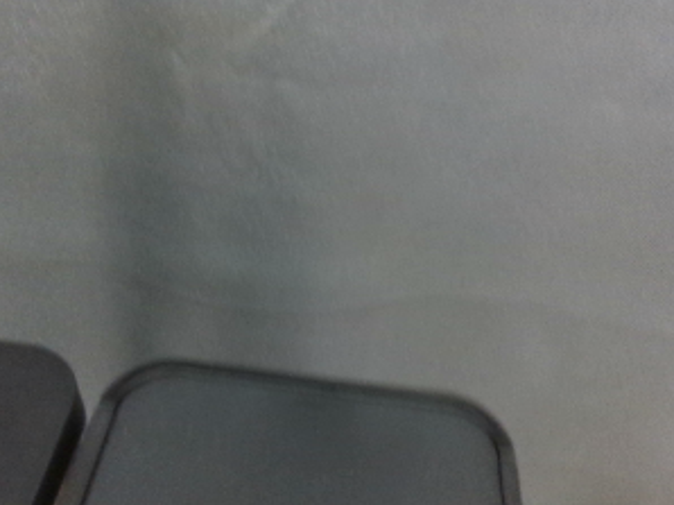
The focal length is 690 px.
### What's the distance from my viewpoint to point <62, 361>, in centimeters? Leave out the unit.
20.3

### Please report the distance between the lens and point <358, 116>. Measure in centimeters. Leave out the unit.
30.9

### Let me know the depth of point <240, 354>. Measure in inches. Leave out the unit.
15.7

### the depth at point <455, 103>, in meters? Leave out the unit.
0.313

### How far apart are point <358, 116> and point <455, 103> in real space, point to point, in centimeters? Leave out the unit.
4.5

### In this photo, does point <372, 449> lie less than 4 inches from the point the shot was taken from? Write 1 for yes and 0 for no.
0

